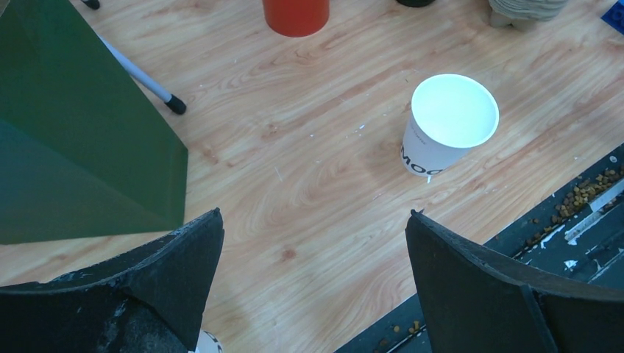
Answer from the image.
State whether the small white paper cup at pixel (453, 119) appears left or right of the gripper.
Right.
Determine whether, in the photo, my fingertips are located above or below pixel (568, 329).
Above.
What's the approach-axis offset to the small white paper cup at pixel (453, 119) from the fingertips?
Approx. 17.1 centimeters.
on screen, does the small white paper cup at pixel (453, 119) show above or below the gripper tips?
Above.
